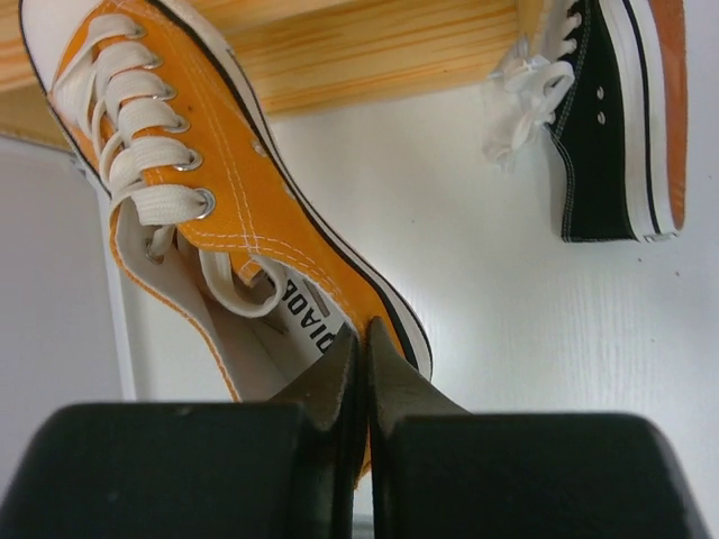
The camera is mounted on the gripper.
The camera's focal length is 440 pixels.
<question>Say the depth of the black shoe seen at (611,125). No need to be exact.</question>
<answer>12 inches</answer>
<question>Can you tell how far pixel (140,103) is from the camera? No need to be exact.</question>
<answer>5 inches</answer>
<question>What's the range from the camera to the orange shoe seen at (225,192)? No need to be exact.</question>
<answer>5 inches</answer>
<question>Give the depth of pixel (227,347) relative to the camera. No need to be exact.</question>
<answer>6 inches</answer>
